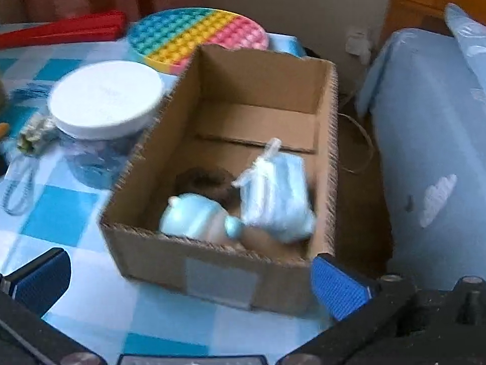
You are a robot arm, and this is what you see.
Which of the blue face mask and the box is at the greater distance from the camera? blue face mask
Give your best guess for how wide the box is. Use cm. 13.7
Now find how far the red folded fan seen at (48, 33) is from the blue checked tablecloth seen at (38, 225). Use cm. 36.0
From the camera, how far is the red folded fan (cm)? 52.8
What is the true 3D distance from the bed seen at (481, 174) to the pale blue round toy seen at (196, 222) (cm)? 55.2
